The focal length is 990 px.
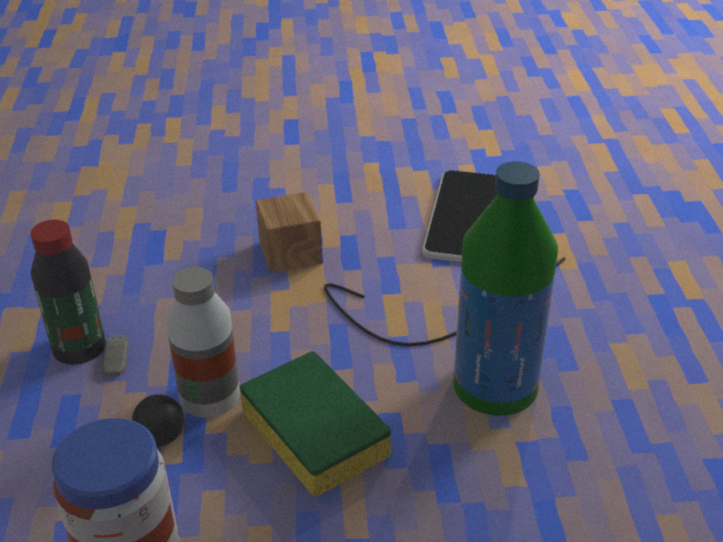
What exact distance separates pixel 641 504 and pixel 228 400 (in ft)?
1.06

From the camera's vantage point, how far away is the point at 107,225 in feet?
3.27

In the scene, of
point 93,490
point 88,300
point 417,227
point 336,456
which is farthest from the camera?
point 417,227

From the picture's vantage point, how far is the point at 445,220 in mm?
983

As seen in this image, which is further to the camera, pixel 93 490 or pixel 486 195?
pixel 486 195

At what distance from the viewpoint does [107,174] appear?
107.1 cm

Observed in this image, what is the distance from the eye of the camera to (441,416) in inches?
30.92

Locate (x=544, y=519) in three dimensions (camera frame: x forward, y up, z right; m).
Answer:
(0.706, -0.178, 0.131)

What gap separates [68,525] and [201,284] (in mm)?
210

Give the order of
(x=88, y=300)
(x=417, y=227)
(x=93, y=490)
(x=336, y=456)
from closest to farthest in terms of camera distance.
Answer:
1. (x=93, y=490)
2. (x=336, y=456)
3. (x=88, y=300)
4. (x=417, y=227)

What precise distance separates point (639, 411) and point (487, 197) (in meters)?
0.31

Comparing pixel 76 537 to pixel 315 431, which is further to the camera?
pixel 315 431

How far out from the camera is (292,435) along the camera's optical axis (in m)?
0.73

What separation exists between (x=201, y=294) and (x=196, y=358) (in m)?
0.05

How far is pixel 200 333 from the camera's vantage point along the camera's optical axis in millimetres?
734

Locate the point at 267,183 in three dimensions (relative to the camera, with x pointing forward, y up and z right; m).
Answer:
(1.054, 0.093, -0.100)

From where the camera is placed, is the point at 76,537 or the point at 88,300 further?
the point at 88,300

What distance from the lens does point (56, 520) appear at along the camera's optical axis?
0.71 metres

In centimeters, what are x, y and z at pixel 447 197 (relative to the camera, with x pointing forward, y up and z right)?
(101.6, 7.6, 8.9)

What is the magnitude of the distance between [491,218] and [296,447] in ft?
0.72

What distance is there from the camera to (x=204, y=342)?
0.74 meters

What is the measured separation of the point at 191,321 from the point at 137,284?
0.684 feet

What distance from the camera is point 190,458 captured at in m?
0.75
